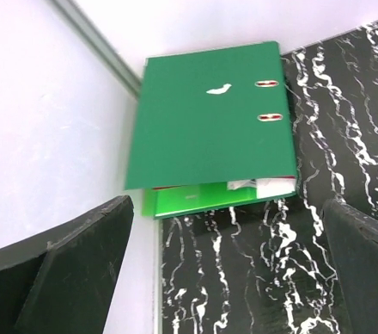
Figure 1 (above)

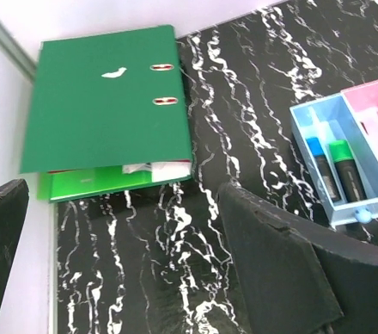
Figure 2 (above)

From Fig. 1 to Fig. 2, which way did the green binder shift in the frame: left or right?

left

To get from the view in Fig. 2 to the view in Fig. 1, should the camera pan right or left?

left

